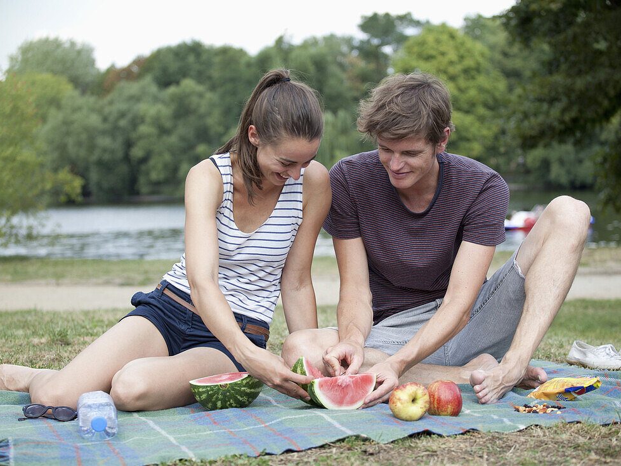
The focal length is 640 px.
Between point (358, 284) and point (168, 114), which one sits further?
point (168, 114)

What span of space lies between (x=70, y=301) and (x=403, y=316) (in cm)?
795

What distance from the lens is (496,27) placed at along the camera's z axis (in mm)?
58966

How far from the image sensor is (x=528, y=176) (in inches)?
2304

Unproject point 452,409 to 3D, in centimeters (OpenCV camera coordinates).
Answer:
(69, 85, 309)

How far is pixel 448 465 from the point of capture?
2.49 m

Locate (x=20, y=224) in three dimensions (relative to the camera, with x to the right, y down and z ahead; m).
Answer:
(-8.40, -0.25, 18.32)

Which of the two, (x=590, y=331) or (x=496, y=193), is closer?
(x=496, y=193)

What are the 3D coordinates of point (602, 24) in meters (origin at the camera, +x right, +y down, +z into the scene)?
(4.57, -3.26, 9.99)

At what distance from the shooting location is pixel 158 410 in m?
3.38

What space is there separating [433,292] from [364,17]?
6711cm

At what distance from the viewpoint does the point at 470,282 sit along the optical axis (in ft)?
11.5

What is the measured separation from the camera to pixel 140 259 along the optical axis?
17545 millimetres

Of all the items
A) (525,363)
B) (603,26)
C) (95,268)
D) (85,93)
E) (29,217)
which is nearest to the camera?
(525,363)

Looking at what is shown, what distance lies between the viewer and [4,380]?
372 centimetres

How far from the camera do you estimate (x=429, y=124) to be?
336 cm

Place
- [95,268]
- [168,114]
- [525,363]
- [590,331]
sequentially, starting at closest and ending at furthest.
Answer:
[525,363] → [590,331] → [95,268] → [168,114]

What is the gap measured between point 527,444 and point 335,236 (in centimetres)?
167

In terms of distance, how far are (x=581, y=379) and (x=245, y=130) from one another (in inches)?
88.2

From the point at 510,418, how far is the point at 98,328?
15.7 ft

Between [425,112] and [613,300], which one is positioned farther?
[613,300]

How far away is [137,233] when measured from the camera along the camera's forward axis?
2755 cm

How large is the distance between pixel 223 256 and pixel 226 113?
53.6 metres
